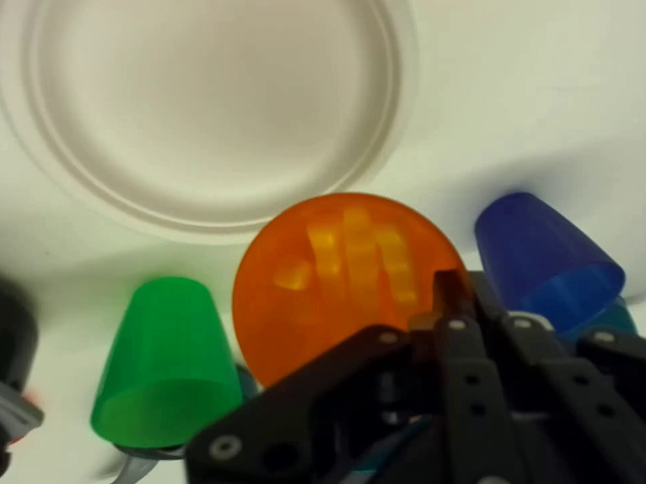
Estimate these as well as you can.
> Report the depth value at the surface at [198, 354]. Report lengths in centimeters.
28.1 centimeters.
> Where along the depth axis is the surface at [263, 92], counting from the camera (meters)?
0.243 meters.
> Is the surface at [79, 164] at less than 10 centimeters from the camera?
No.
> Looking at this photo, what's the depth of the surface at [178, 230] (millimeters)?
282 millimeters.
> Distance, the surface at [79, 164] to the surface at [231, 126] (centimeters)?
7.3 centimeters.
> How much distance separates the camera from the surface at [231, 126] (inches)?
10.0 inches.
